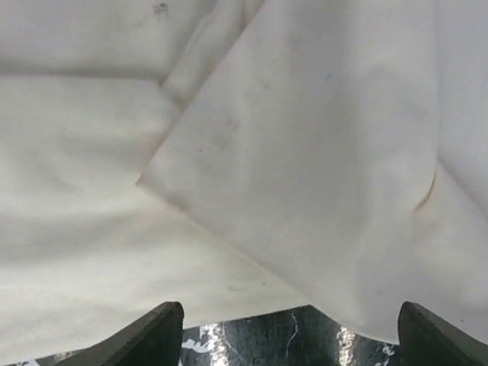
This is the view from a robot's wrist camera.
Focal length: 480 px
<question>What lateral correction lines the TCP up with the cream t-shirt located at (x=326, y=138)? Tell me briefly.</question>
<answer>1.5 cm to the right, roughly.</answer>
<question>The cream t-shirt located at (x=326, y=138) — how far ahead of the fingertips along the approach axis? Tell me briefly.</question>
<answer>Around 7.2 cm forward.</answer>
